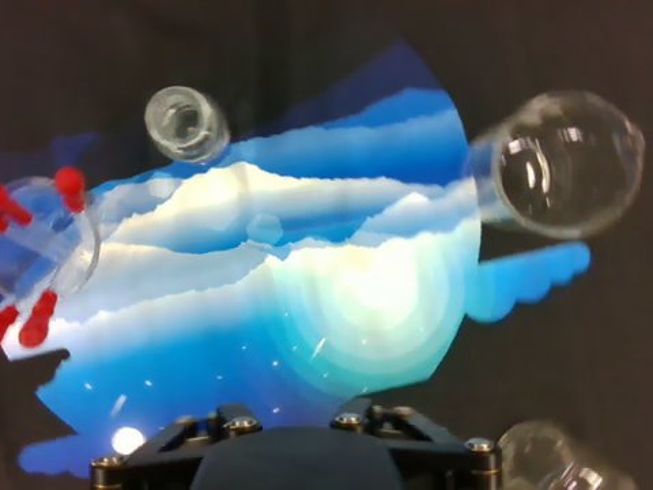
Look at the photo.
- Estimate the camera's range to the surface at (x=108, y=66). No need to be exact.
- About 43 cm.
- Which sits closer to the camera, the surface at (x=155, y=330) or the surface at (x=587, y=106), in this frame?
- The surface at (x=587, y=106).
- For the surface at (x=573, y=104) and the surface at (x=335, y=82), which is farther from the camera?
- The surface at (x=335, y=82).
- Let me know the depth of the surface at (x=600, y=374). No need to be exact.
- About 46 cm.
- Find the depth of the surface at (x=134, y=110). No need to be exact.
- About 43 cm.
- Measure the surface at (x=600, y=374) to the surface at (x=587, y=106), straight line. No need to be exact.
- About 21 cm.
